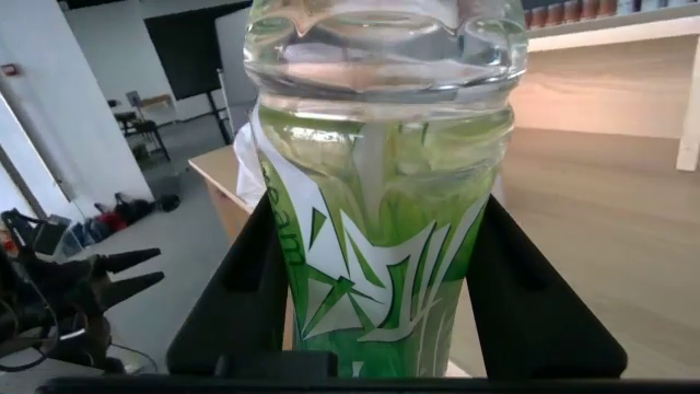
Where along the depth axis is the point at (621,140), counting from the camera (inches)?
Seen from the camera, the point at (621,140) lies at a depth of 21.7 in.
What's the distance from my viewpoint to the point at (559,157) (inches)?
From where the picture was taken, the point at (559,157) is about 22.1 in away.
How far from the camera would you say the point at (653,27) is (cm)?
Measured from the camera, the point at (653,27) is 41.1 cm away.
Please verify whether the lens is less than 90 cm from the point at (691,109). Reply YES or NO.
YES
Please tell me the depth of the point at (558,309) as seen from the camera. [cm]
Looking through the camera, the point at (558,309) is about 7.6 cm away.
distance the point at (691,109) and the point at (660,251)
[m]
The vector from the point at (691,109) to the point at (660,251) has a length of 0.200 m.
